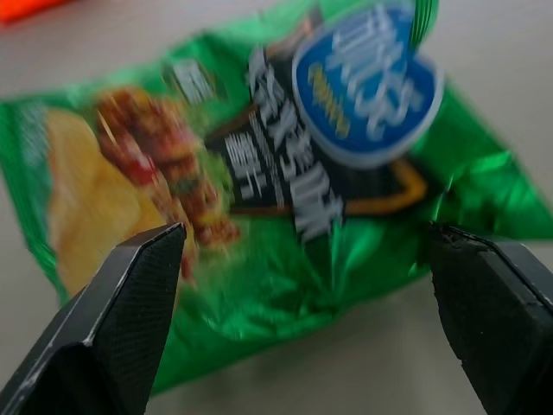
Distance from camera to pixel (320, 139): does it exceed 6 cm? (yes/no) Yes.
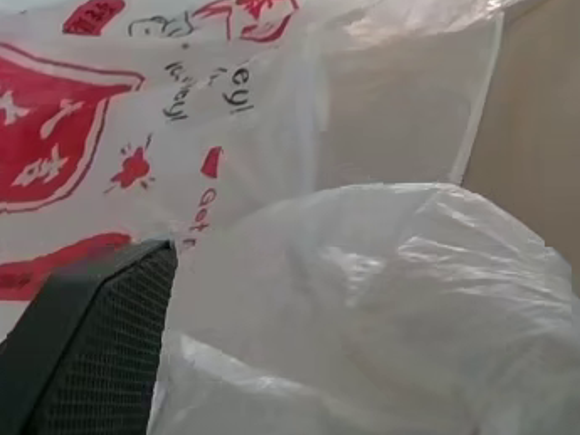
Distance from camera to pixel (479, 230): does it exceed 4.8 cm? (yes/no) Yes.
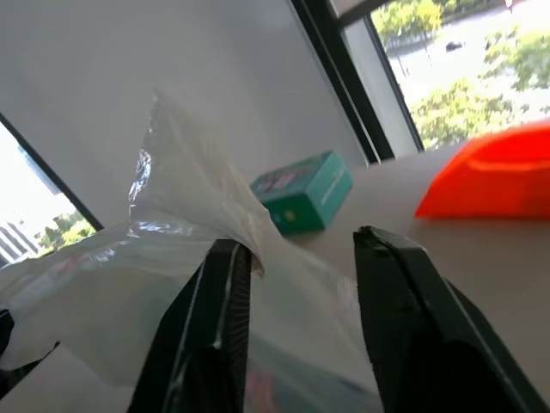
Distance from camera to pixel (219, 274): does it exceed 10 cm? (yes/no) No.
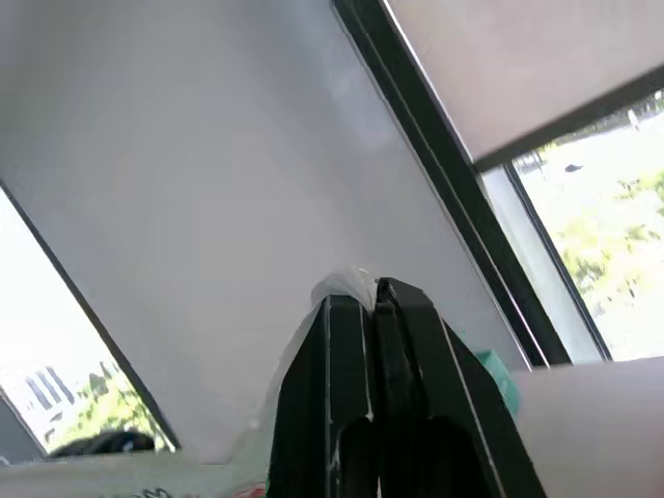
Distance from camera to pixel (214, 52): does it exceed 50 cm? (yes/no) Yes.
